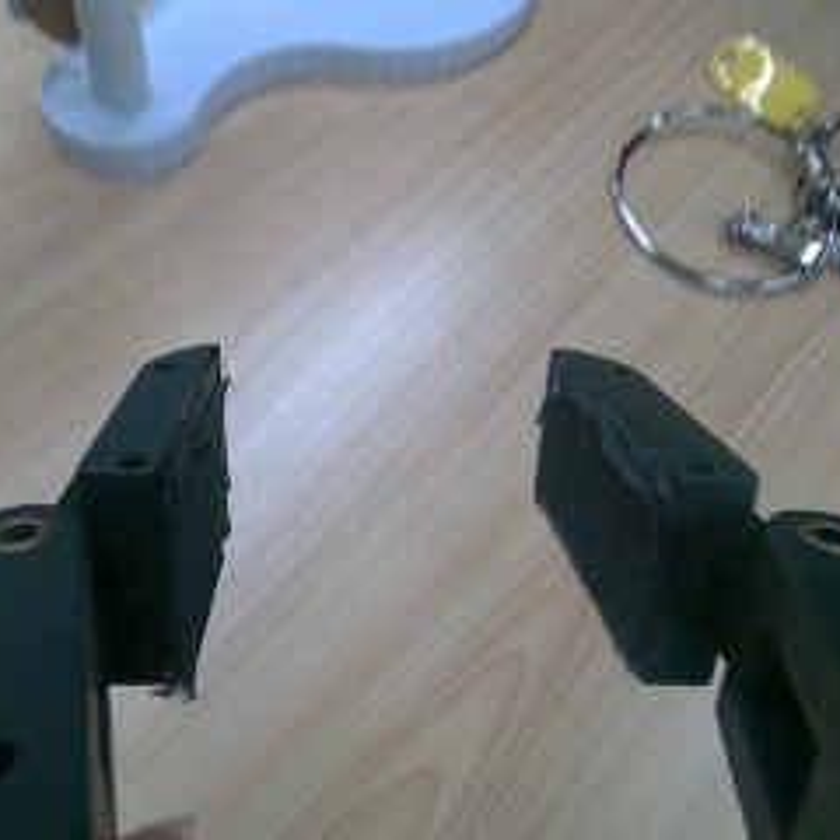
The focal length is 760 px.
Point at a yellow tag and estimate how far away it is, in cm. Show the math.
Pixel: (754, 78)
Edge pixels: (720, 50), (804, 113)
Span in the image = √((804 − 720)² + (113 − 50)²) = 105 px
Real span ≈ 4.4 cm
Depth = focal length × real span / span in the image = 760 × 4.4 / 105 = 31.8 cm
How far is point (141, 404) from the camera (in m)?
0.093
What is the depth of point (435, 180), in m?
0.285
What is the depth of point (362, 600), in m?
0.214
